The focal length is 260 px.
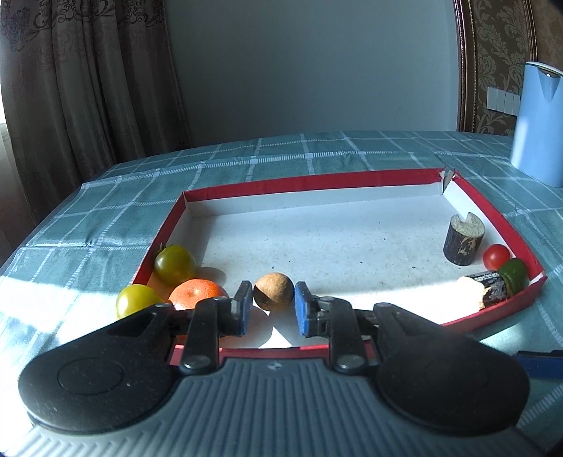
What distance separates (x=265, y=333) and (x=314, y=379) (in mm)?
114

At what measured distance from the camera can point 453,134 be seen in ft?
1.704

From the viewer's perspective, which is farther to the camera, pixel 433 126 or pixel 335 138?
pixel 433 126

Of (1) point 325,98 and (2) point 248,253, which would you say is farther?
(1) point 325,98

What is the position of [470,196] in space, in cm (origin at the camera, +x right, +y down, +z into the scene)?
(21.4, -2.9, 22.9)

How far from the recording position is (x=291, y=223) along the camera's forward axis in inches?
10.13

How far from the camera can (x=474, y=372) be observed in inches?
1.74

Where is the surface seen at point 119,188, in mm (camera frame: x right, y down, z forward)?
(-280, -62, 411)

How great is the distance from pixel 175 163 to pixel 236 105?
718 millimetres

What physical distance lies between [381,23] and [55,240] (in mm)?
1156

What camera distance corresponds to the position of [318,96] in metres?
0.968

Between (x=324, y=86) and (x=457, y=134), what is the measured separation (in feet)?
1.948

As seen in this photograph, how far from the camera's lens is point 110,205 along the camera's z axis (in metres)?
0.356

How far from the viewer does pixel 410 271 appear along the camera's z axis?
0.190m

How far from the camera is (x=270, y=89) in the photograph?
100.1 centimetres

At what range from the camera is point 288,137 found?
535 millimetres

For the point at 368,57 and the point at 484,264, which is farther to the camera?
the point at 368,57

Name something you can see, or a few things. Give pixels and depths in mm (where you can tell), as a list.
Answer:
- orange (197, 293)
- tabletop (316, 150): 443 mm
- jug (537, 123)
- tray (316, 181): 275 mm
- curtain (88, 81): 584 mm
- green tomato (174, 264): 186 mm
